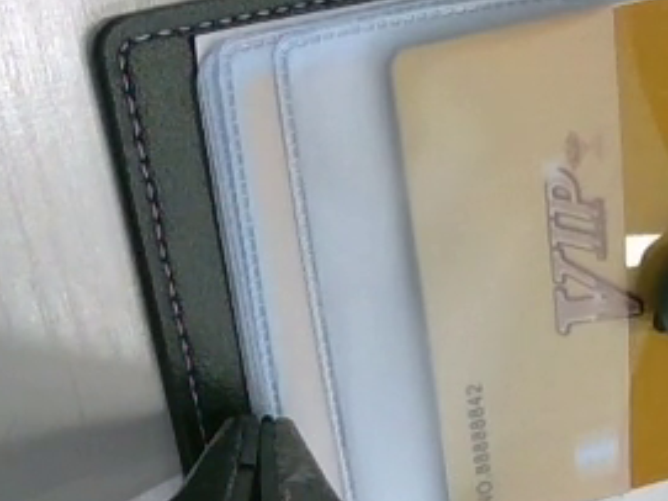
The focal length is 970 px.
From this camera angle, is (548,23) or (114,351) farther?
(548,23)

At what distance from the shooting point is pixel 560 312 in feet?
0.535

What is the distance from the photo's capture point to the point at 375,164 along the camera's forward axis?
146 millimetres

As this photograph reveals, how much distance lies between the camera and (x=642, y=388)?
17.1 cm

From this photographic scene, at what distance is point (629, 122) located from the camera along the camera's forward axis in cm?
16.1

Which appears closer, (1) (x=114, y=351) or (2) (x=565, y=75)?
(1) (x=114, y=351)

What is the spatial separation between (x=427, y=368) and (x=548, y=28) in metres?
0.056

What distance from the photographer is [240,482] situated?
4.38 inches

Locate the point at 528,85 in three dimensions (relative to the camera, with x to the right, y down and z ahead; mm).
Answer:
(30, -25, 154)

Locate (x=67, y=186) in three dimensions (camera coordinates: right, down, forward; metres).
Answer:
(-0.035, -0.008, 0.126)

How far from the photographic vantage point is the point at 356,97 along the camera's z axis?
14.3cm

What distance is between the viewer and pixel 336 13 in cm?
14.4

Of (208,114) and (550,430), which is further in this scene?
(550,430)

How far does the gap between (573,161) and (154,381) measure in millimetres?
75

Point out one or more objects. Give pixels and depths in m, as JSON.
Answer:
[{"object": "gold credit card", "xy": [555, 238], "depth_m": 0.160}]

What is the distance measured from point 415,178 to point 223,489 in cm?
6.1

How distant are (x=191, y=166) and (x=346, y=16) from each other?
0.033 metres

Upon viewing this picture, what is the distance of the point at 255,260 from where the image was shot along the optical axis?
0.455ft
